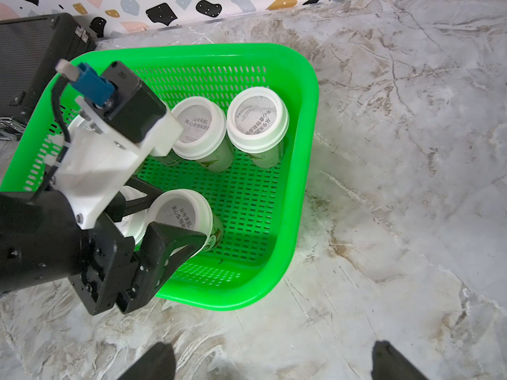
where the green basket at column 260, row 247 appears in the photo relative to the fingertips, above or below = above
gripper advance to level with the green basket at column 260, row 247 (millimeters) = 197
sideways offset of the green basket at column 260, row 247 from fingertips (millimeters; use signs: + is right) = -18
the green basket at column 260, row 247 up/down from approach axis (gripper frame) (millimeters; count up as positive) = -84
